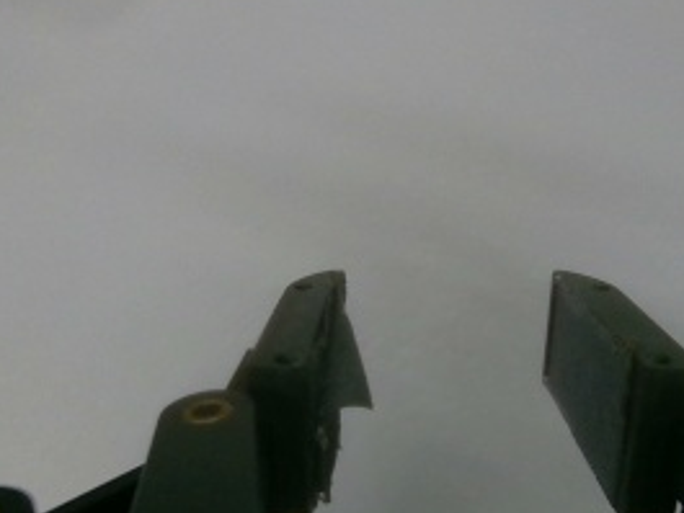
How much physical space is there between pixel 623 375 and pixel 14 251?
17.1 cm

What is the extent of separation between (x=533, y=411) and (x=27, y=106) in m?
0.18

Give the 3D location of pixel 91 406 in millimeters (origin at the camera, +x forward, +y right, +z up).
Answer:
(159, -68, -41)

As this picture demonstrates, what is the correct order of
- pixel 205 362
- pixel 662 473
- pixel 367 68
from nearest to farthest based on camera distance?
pixel 662 473 < pixel 205 362 < pixel 367 68

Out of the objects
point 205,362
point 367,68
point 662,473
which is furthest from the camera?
point 367,68

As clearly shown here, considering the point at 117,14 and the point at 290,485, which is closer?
the point at 290,485

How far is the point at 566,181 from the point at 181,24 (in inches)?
5.62

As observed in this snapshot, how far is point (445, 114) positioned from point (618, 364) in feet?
0.43

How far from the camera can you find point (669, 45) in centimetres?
19.8

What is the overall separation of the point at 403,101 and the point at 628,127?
0.254ft

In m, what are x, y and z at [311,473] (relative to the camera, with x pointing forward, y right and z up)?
(0.077, -0.004, -0.030)

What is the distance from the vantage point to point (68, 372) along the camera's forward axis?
0.534 ft

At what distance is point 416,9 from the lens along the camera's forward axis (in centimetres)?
20.6

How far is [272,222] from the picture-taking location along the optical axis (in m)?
0.18

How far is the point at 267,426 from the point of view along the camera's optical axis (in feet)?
0.25

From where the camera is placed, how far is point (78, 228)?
178 millimetres

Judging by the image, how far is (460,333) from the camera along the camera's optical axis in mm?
160

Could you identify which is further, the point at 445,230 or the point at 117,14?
the point at 117,14

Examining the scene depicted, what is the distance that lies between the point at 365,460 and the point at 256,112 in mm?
115

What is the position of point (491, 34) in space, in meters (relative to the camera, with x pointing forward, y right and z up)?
(0.201, 0.054, 0.080)

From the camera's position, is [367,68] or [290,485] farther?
[367,68]

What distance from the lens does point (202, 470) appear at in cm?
6.1

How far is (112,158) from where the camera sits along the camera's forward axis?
0.608 ft
